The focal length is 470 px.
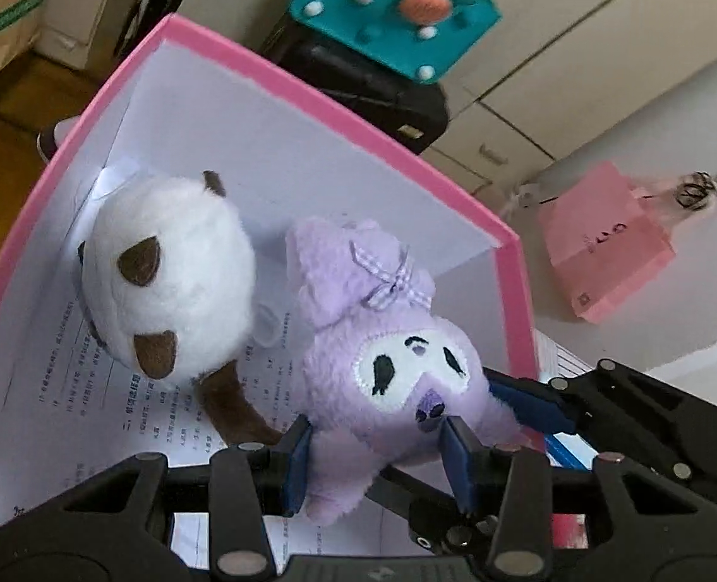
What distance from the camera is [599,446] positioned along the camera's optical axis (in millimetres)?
160

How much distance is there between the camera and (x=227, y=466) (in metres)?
0.096

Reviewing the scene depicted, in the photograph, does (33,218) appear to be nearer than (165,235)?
Yes

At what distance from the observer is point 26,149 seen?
0.803m

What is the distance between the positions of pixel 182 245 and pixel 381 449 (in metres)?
0.096

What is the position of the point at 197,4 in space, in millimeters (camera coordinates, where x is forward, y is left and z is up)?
(773, 323, 574)

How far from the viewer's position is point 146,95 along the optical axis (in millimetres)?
177

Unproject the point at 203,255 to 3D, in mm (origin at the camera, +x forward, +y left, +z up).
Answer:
(161, 55, 13)

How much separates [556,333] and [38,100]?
137.2cm

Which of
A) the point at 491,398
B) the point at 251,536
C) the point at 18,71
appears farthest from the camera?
the point at 18,71

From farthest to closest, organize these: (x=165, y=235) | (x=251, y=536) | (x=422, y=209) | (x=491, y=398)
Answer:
(x=422, y=209), (x=491, y=398), (x=165, y=235), (x=251, y=536)

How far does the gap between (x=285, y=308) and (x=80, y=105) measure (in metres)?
1.015

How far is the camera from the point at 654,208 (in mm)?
909

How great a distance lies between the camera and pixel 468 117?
110.0 cm

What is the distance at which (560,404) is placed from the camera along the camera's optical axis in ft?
0.551

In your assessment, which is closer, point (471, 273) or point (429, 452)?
point (429, 452)

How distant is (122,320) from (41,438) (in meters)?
0.065

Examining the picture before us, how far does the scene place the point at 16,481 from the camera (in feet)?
0.451

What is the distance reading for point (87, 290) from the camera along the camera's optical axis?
6.51 inches

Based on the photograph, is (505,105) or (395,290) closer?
(395,290)

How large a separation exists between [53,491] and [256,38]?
0.938 meters

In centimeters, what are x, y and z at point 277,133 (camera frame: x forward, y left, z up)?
(19.6, 3.6, 6.9)

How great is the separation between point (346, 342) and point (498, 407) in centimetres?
7.2
